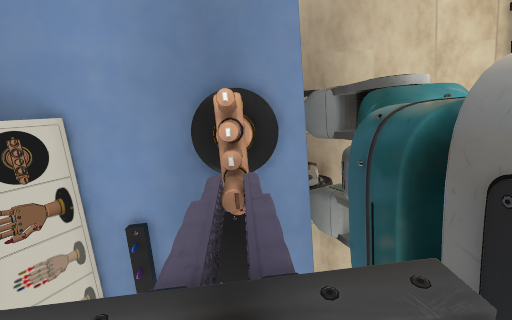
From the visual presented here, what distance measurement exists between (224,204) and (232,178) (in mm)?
35

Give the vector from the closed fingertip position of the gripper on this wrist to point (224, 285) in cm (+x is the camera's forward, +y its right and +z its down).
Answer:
(-13.3, 0.9, 1.2)

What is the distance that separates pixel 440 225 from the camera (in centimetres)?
22.6

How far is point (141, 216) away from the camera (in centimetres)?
43.0

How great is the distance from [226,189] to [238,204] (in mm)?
16

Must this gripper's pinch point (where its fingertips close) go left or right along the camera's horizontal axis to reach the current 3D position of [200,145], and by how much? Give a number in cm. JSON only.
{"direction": "left", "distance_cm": 6.8}

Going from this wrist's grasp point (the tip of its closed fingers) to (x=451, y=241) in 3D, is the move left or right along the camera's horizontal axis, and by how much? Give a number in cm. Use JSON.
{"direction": "right", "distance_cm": 13.4}

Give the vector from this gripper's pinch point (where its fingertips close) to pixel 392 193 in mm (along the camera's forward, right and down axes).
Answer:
(26, 139, 7)

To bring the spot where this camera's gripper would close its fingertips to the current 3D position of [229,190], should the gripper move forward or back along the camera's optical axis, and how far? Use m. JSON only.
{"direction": "back", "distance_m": 0.028}

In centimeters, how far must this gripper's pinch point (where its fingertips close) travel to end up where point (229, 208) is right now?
2.9

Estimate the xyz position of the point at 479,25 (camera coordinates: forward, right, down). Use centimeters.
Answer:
(124.8, 106.9, -64.3)

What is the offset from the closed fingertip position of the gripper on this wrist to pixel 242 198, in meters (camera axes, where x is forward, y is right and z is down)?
(-0.028, 0.008, 0.004)

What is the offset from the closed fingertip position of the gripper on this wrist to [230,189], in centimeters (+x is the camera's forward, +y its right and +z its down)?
(-2.7, 0.0, -0.2)

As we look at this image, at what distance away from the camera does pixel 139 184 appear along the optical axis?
0.422 metres

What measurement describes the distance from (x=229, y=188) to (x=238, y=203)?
0.051 ft

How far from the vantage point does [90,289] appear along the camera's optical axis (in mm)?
425

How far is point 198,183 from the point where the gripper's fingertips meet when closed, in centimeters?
23.4

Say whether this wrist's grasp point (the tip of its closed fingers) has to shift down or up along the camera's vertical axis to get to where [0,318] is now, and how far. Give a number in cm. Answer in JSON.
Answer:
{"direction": "down", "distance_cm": 1.9}

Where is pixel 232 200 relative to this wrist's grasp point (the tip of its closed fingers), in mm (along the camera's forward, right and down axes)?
(-28, 1, 5)

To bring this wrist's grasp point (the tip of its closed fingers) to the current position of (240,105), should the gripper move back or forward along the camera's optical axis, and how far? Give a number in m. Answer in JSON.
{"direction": "forward", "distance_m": 0.041}
